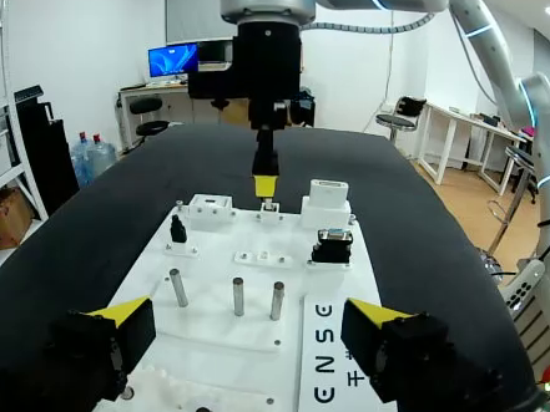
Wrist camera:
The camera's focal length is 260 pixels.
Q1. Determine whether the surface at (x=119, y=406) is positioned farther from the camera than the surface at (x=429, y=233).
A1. no

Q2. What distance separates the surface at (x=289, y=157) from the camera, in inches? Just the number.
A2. 22.0

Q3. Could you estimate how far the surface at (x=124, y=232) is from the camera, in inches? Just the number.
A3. 11.9

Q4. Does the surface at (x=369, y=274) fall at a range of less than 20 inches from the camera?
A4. yes

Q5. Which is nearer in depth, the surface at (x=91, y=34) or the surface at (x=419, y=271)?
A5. surface at (x=419, y=271)

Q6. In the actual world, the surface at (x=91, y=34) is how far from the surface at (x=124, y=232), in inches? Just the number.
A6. 100.9

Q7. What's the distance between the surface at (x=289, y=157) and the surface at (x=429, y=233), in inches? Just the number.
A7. 12.9

